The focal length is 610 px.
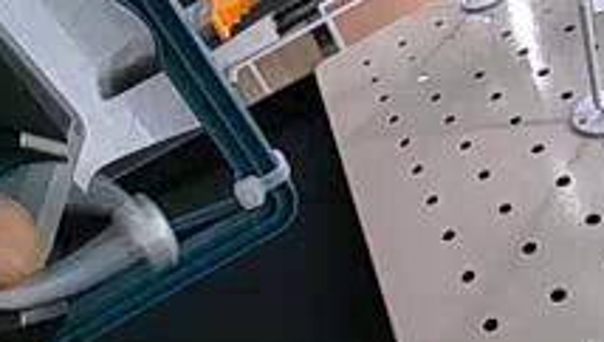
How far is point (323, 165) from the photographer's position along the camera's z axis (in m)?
0.416

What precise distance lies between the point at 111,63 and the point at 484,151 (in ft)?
0.839

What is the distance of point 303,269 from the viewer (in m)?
0.348

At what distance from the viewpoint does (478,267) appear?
26.6 cm

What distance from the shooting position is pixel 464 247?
279 mm

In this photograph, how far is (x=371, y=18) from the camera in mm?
4355

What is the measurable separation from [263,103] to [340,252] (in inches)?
7.35

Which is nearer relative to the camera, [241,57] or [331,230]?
[331,230]

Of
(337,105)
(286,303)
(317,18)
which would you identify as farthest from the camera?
(317,18)

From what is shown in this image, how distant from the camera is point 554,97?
32.6cm

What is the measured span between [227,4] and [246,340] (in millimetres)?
224

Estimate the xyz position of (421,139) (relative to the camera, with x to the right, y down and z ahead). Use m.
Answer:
(0.070, -0.017, 0.355)

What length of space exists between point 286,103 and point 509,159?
0.224m

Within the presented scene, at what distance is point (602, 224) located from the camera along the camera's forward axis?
0.251m

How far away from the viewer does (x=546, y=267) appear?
0.817 feet

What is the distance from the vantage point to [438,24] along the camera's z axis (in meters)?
0.451

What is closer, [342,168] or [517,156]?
[517,156]

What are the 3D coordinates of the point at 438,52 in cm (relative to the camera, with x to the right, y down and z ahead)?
(9.3, -7.9, 41.8)

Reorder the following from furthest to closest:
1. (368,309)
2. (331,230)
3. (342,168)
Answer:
1. (342,168)
2. (331,230)
3. (368,309)

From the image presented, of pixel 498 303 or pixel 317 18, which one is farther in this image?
pixel 317 18

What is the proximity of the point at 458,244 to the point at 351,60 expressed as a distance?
8.81 inches

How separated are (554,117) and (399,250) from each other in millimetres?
107

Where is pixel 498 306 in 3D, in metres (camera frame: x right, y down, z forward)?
(0.081, 0.056, 0.246)
